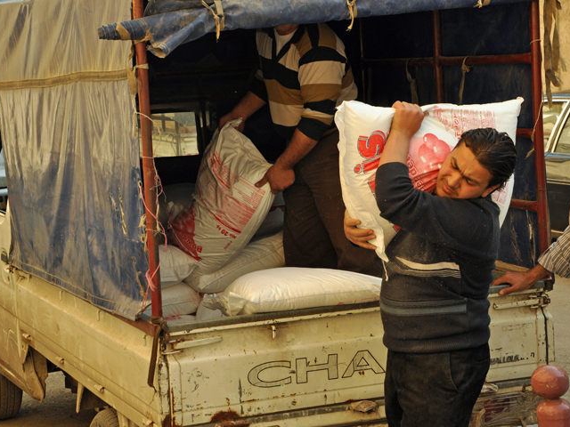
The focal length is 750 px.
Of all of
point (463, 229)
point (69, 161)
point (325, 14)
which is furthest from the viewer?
point (69, 161)

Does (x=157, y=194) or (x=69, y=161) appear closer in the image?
(x=157, y=194)

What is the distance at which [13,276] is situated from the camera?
4.19 meters

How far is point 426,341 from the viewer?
94.6 inches

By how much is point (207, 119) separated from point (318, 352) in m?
2.96

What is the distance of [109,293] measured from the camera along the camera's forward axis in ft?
9.97

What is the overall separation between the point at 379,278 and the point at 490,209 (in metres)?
0.83

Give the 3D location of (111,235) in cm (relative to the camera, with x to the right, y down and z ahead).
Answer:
(-69, 9, 300)

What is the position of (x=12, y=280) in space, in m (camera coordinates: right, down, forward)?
(-1.53, 0.38, 4.22)

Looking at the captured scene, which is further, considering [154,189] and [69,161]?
[69,161]

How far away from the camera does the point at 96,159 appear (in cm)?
306

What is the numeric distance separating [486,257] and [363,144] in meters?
0.56

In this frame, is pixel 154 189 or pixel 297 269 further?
pixel 297 269

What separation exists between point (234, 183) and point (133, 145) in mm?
1139

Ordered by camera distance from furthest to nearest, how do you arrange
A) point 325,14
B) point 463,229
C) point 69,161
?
point 69,161 > point 325,14 > point 463,229

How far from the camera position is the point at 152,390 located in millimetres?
2695

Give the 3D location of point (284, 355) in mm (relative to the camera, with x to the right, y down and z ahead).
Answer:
(-2, 537, 2825)

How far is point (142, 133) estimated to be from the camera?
2644 millimetres

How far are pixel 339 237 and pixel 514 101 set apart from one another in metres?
1.17

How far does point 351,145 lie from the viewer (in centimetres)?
257

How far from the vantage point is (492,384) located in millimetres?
3078

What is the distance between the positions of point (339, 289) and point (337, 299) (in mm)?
42

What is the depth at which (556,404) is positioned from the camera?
8.33ft
